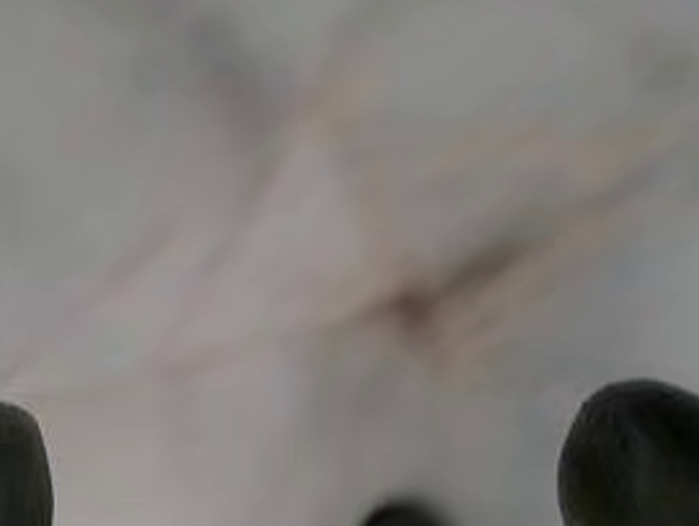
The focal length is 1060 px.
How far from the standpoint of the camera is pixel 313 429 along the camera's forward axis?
0.662 meters

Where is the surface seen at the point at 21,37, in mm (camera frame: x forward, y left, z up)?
(759, 239, 164)

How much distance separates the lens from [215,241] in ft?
2.270

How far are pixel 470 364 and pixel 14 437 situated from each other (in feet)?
1.935

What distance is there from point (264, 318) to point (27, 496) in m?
0.589

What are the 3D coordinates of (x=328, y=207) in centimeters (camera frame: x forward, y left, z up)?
(68.8, 1.4, 3.4)

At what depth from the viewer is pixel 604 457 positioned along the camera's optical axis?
9.7 centimetres

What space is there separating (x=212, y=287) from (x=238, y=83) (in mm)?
146

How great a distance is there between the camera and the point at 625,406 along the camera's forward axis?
98 millimetres

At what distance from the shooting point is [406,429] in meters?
0.660

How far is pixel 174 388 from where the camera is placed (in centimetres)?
67.3

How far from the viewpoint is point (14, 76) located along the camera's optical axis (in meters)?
0.754

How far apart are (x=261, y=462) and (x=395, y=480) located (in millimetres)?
86

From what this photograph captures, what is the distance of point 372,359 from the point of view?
0.666m

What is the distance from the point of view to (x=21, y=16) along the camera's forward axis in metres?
0.763

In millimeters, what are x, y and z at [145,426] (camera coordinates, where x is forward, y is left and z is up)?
(670, 133, -108)
